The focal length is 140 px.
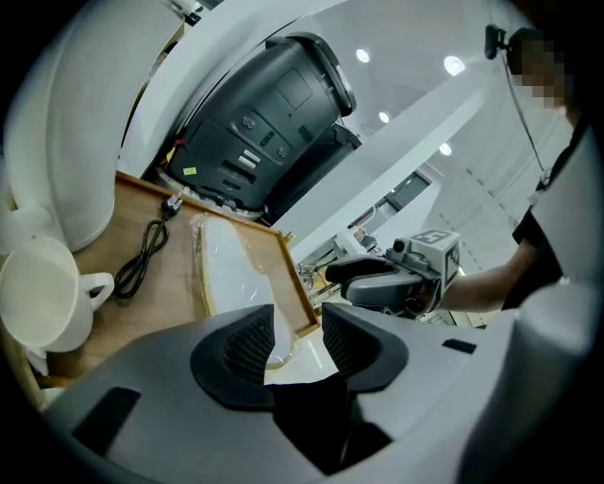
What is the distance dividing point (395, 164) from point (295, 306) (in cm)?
74.5

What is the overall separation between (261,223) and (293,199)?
308 millimetres

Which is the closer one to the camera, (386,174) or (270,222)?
(386,174)

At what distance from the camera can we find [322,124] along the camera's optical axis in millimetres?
650

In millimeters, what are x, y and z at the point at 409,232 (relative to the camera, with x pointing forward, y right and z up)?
(4286, 3822, 220)

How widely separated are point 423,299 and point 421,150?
829 mm

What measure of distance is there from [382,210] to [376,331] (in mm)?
6285

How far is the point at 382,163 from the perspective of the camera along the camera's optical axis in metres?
0.603

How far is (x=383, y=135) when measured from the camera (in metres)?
0.627

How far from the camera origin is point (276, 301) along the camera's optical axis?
0.286 metres

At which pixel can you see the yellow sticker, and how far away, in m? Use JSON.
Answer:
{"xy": [188, 172], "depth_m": 0.526}

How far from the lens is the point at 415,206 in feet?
14.044

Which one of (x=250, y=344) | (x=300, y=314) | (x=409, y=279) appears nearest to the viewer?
(x=250, y=344)

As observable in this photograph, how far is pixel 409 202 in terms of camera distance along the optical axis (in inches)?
182.03

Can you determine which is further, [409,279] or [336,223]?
[336,223]

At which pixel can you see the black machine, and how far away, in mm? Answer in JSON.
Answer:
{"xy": [264, 112], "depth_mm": 484}

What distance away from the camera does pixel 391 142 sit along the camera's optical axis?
59.4 cm

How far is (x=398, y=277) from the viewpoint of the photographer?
140 millimetres

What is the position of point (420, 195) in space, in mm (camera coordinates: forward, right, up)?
(4211, 4429, 1592)
